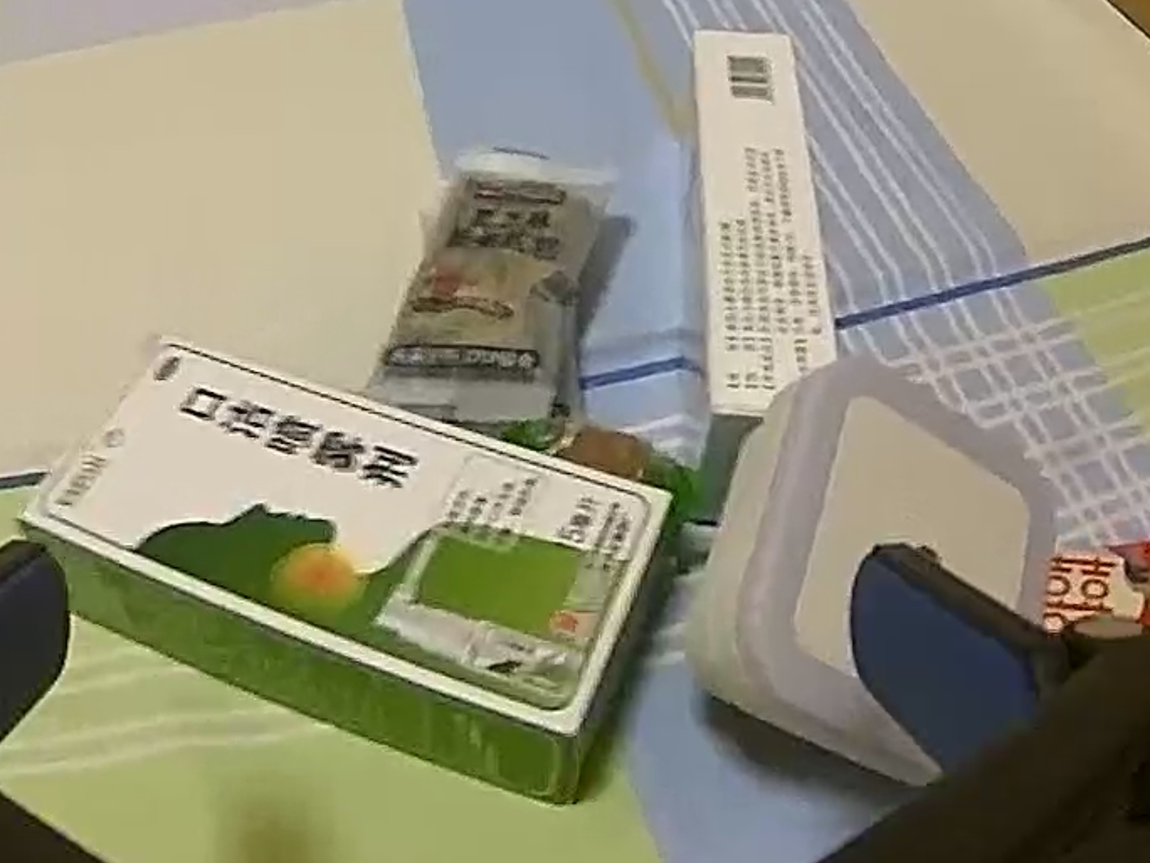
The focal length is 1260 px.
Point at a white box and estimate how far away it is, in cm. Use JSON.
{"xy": [752, 175], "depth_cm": 28.3}
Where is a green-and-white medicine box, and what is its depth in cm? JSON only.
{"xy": [444, 592], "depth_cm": 21.9}
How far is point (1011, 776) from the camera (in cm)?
7.4
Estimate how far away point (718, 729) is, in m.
0.226
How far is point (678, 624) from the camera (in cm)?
24.5
